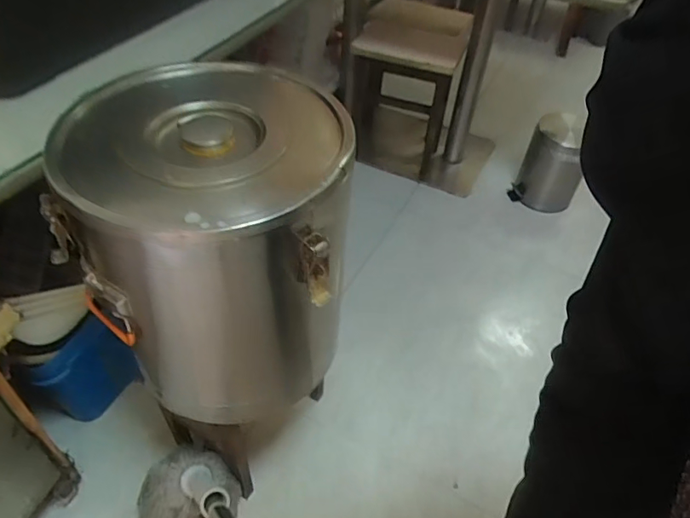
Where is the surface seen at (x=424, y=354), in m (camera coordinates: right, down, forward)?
(0.213, 0.256, 1.370)

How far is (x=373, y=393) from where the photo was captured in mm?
1281

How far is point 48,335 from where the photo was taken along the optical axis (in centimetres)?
99.0

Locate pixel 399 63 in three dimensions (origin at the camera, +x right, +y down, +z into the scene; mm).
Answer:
(199, -709, 1857)

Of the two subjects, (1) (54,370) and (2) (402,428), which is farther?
(2) (402,428)

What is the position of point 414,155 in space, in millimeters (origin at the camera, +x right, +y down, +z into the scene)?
(308, -459, 2269)

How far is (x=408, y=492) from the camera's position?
1154mm

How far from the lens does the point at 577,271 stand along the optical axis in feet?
5.212

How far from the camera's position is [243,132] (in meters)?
0.660

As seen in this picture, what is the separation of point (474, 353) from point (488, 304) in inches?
6.86

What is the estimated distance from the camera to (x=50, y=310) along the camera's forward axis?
37.83 inches

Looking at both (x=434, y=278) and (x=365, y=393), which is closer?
(x=365, y=393)

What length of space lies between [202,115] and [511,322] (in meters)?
1.106

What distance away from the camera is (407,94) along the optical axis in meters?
1.975

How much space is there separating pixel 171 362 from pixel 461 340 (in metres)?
0.909

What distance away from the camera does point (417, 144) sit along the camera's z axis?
7.330ft

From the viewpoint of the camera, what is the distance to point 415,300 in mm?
1459

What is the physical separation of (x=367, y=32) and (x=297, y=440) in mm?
1427

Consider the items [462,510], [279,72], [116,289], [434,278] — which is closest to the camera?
[116,289]

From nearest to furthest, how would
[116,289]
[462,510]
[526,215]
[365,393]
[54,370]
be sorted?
[116,289], [54,370], [462,510], [365,393], [526,215]

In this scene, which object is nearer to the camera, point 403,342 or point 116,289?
point 116,289

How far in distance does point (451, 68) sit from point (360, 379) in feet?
3.841

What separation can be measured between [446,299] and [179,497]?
0.879m
